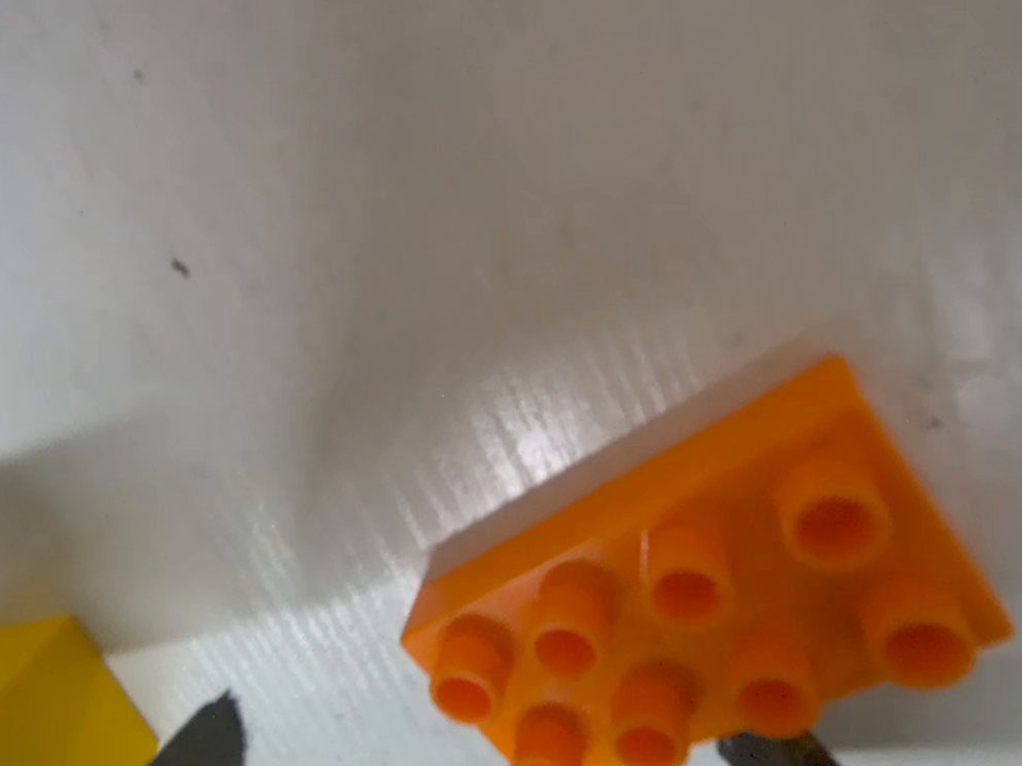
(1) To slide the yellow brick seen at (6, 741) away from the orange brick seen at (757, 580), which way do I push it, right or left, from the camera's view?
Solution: left
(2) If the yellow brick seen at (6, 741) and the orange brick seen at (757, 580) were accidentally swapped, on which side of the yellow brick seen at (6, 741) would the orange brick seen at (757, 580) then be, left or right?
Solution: left
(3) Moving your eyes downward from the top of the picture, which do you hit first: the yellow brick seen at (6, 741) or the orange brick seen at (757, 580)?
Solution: the orange brick
